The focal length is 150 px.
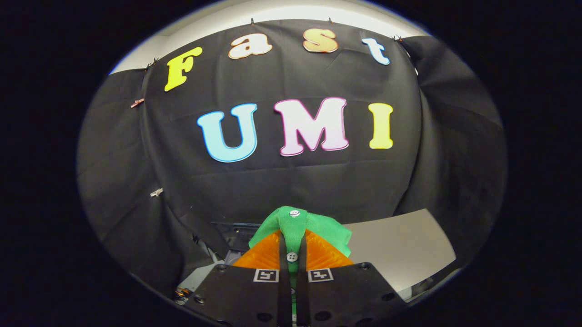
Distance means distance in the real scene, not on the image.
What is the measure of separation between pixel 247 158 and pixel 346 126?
53.1 centimetres

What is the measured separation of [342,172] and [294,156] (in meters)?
0.282

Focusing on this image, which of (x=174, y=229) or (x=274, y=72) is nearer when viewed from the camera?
(x=274, y=72)

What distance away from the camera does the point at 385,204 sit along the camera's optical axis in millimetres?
884

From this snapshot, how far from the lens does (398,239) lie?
309 mm

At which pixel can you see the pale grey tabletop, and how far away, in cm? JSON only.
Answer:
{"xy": [400, 245], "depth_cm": 28.9}

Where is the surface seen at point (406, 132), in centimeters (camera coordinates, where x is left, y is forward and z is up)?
(-67.0, 67.6, 25.6)

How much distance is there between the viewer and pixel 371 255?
29.3 cm

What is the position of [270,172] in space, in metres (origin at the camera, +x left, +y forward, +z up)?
(0.120, 0.760, -0.015)

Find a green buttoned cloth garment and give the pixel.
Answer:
(293, 227)

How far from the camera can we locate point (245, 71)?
1.801 feet

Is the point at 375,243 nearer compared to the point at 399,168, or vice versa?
the point at 375,243

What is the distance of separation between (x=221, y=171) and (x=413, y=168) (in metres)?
1.186

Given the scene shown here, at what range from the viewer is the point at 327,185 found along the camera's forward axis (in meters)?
0.807

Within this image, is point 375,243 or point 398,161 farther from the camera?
point 398,161

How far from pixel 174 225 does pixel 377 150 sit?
61.02 inches

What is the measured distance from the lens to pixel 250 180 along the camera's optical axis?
77.1cm

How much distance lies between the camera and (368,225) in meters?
0.392

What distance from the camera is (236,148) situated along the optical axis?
700mm
